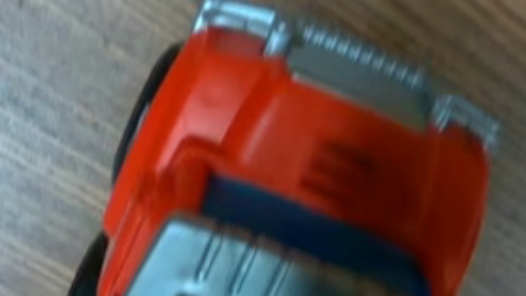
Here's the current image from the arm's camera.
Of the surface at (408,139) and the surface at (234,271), the surface at (408,139) is lower.
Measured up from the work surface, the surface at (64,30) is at 0.0 centimeters.
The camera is 12.8 centimeters above the work surface.
